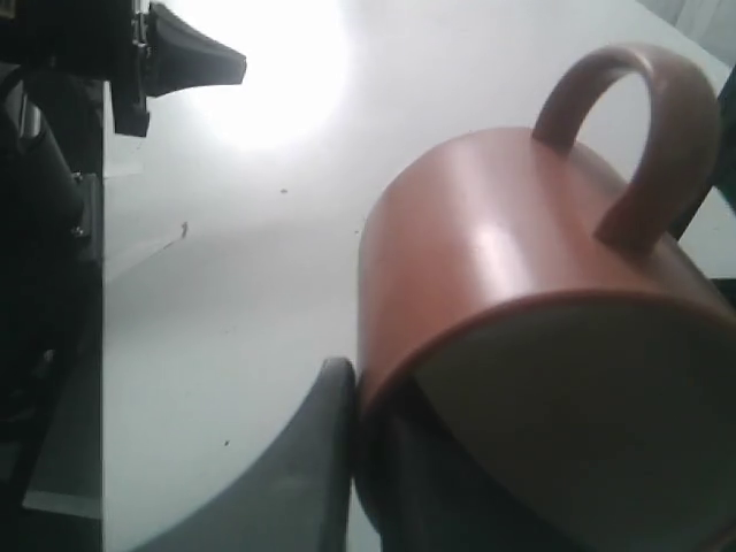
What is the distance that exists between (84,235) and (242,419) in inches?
8.26

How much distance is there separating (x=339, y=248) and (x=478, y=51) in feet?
1.217

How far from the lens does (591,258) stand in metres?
0.089

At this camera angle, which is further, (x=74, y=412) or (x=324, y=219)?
(x=324, y=219)

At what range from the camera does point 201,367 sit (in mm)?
410

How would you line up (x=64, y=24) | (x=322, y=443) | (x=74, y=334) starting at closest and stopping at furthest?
(x=322, y=443) < (x=64, y=24) < (x=74, y=334)

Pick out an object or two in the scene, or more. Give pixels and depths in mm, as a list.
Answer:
- white table (230, 288): 452 mm
- mug (496, 242): 98 mm

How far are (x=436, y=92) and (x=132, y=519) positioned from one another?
0.503 m

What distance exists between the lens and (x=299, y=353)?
41.6cm

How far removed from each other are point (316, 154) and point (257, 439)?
293mm

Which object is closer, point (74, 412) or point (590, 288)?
point (590, 288)

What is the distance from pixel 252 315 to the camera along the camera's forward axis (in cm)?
43.6

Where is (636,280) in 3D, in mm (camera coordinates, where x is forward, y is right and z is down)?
(86, 41, 4)

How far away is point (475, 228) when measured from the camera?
103 millimetres

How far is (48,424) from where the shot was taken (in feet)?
1.234

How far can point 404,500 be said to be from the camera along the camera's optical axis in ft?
0.225

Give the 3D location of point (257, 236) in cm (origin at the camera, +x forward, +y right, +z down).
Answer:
(48.8, -9.4, -1.5)

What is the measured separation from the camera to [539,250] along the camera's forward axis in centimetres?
9.3
